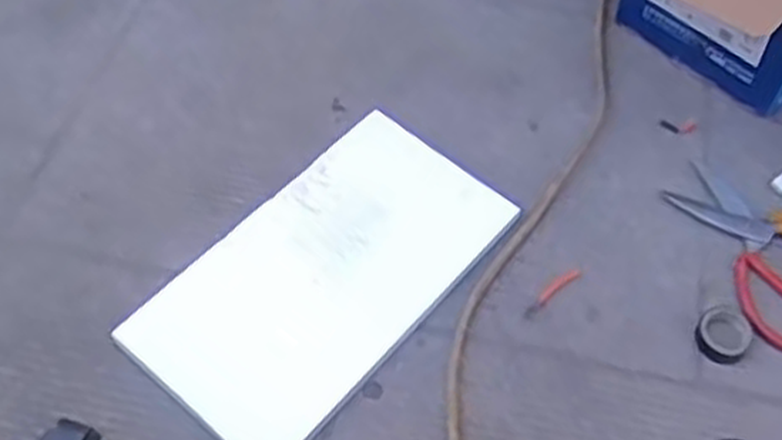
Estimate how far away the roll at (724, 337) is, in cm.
76.8
